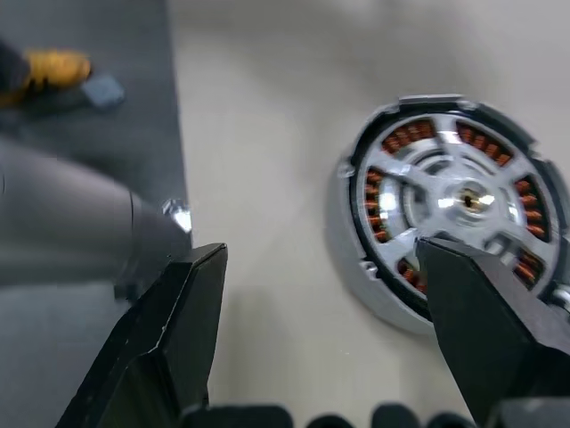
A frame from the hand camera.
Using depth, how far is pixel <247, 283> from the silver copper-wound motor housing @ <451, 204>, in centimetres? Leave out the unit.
8.0

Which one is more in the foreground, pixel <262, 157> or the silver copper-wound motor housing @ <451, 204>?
silver copper-wound motor housing @ <451, 204>

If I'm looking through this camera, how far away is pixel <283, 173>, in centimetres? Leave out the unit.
14.8

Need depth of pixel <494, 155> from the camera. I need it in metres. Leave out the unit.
0.142

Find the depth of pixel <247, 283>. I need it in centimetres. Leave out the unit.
13.0

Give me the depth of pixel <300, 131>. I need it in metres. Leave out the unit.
0.156

